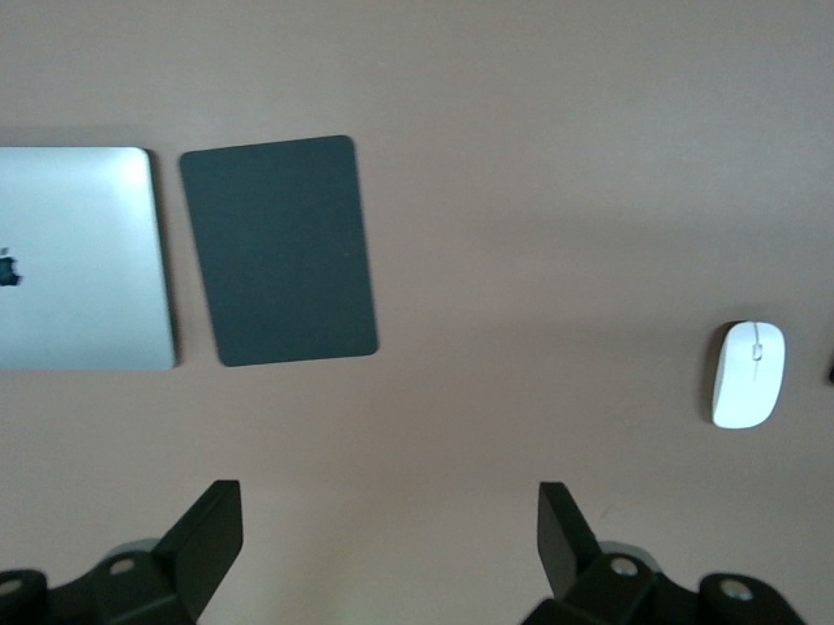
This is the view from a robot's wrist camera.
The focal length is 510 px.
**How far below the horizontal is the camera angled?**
75°.

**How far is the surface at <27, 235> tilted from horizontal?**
1°.

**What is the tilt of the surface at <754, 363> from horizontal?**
6°.

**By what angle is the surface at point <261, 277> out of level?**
1°.

